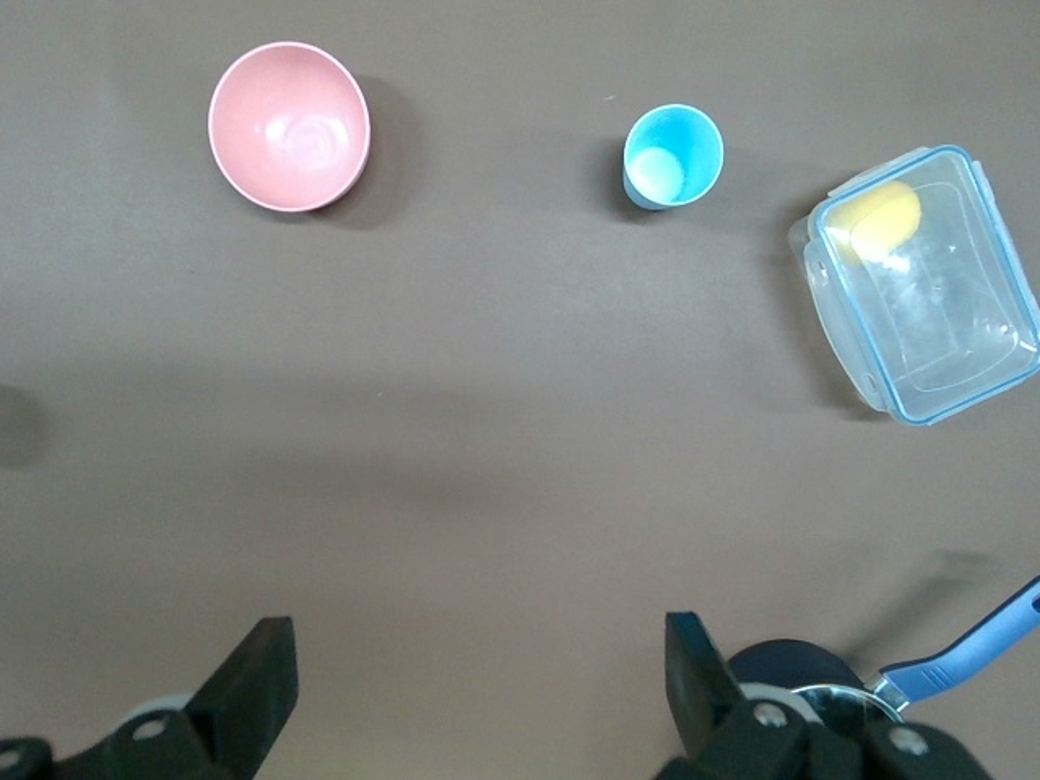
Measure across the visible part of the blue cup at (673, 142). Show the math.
Physical span ≈ 9.0 cm
Endpoints: (673, 104), (673, 207)
Span in pixels = 207 - 104 = 103 px
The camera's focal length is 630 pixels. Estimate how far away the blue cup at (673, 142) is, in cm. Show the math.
Distance = focal length · physical span / span in pixels = 630 · 9.0 / 103 = 55.0 cm
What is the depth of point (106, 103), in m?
0.569
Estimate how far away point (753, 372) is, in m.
0.583
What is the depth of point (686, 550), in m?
0.605
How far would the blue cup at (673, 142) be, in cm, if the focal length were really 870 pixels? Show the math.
Distance = focal length · physical span / span in pixels = 870 · 9.0 / 103 = 76.0 cm
